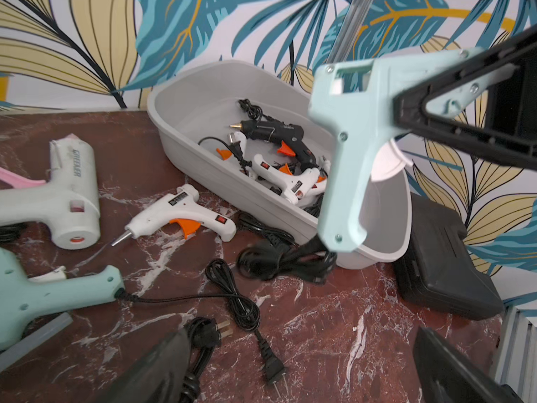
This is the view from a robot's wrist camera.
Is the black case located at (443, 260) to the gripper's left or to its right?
right
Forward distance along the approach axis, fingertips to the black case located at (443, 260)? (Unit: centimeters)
28.7
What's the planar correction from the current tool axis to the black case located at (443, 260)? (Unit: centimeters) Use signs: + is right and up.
[26.5, -20.1]
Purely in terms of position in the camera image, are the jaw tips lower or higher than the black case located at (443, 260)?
lower
